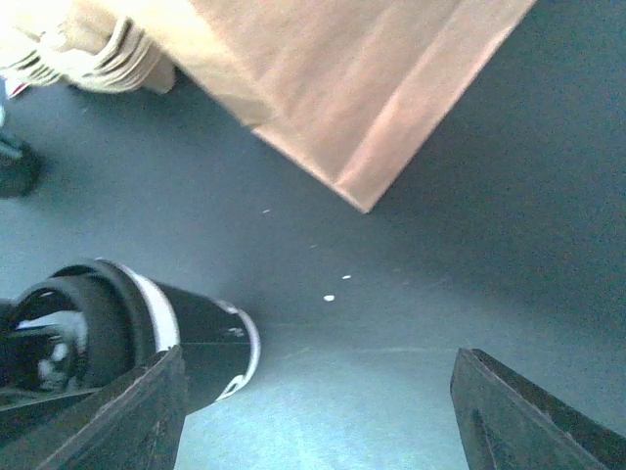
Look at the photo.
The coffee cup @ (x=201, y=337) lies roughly 11.2 cm from the fingertips.
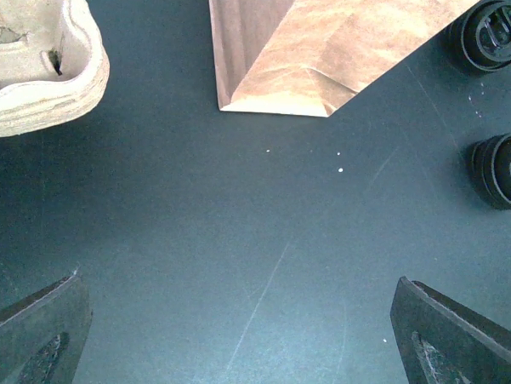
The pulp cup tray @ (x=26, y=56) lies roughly 23.9 cm from the fingertips.
